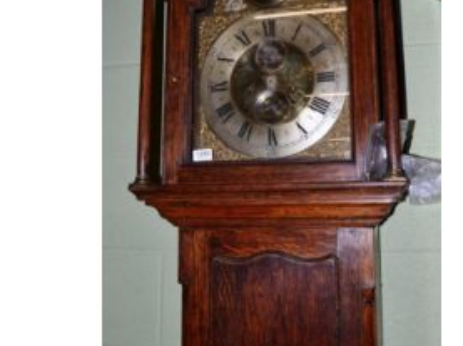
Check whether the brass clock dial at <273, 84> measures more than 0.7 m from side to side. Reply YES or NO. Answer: NO
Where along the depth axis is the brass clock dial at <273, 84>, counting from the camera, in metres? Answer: 1.21 m
